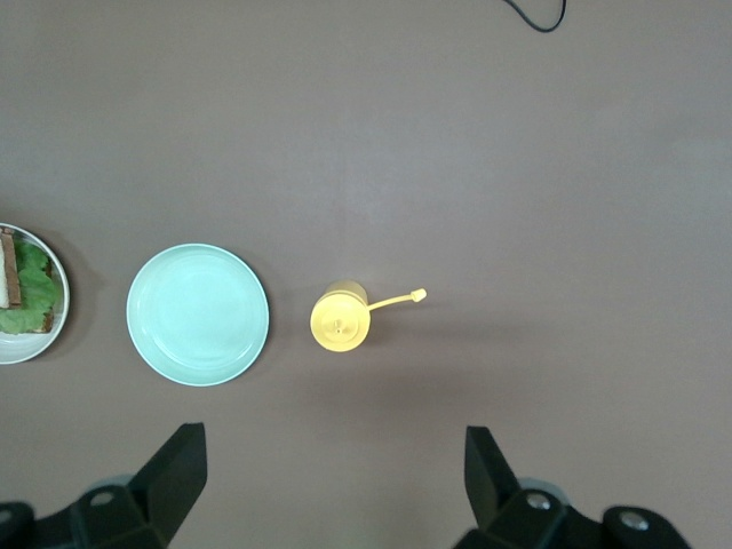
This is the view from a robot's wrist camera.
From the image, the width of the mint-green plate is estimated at 196 mm.
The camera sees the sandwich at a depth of 608 mm.
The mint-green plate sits 623 mm from the camera.
